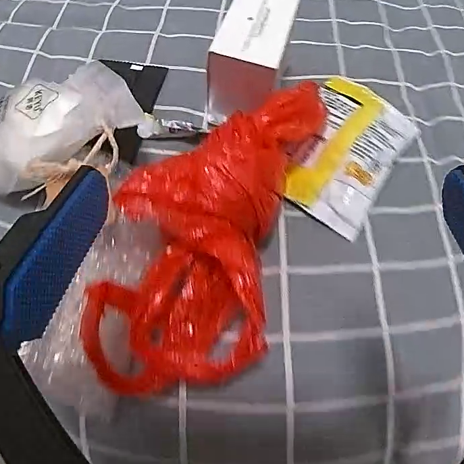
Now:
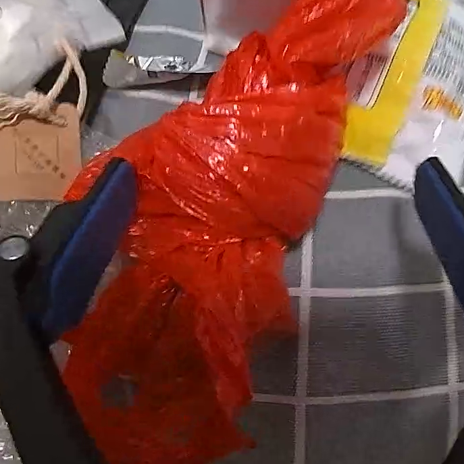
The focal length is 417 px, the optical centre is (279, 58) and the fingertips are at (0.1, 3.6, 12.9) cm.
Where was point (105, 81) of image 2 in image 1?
[139, 134]
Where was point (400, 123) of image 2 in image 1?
[327, 180]
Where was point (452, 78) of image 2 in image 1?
[370, 158]
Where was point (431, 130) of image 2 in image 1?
[345, 189]
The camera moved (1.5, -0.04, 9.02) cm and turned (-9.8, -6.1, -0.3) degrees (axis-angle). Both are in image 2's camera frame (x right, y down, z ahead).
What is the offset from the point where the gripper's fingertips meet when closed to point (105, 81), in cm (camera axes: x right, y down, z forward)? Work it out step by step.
In image 1: (139, 134)
Lens distortion: noticeable, but triangulation still works here
With the camera's turn undone = (139, 134) rotated by (9.8, 6.1, 0.3) degrees = (189, 60)
Disparity in x = 189 - 105 = 84 px
Pixels from centre = 189 - 279 = -90 px
Depth = (focal length * move right - pixels from centre * move ahead) / disparity = (417 * 1.5 - (-90) * 9.02) / 84 = (625.5 - (-811.8)) / 84 = 1437.3 / 84 = 17.1 cm
Right of the camera ≈ -7.6 cm
Down from the camera ≈ 1.0 cm
From the fingertips = (right, down, depth) - fingertips = (-7.6, 1.0, 17.1) - (0.1, 3.6, 12.9) = (-7.7, -2.6, 4.2) cm
Between the fingers? no
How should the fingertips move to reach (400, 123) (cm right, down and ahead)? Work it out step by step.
In image 1: (327, 180)
Lens distortion: too large to triangulate
Depth ≈ 15.2 cm
Right of the camera ≈ 4.6 cm
Down from the camera ≈ 2.5 cm
From the fingertips = (right, down, depth) - fingertips = (4.6, 2.5, 15.2) - (0.1, 3.6, 12.9) = (4.5, -1.1, 2.3) cm
Between the fingers? no
